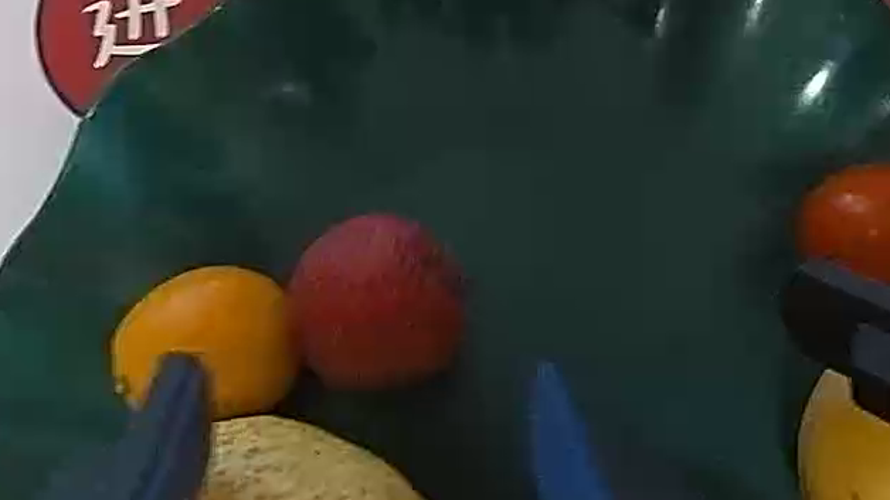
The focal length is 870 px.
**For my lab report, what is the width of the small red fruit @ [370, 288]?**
about 3.3 centimeters

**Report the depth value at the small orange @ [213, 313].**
about 15.5 centimeters

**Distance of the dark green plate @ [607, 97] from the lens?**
about 18.8 centimeters

